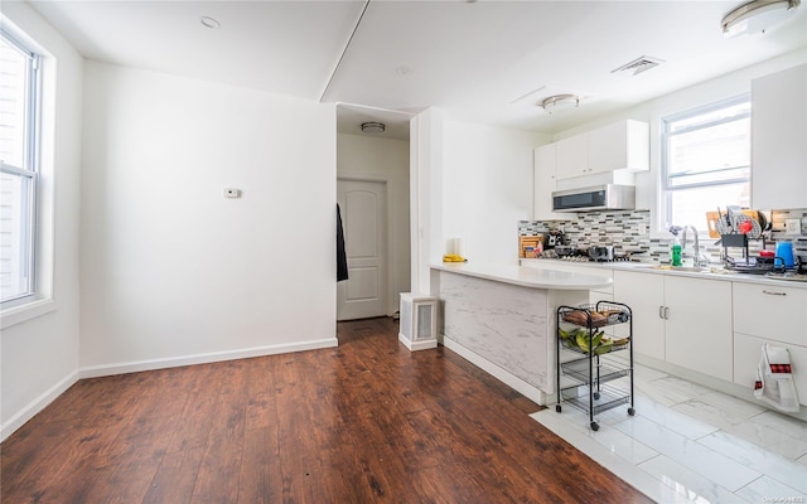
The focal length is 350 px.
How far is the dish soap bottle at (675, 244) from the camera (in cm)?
331.0
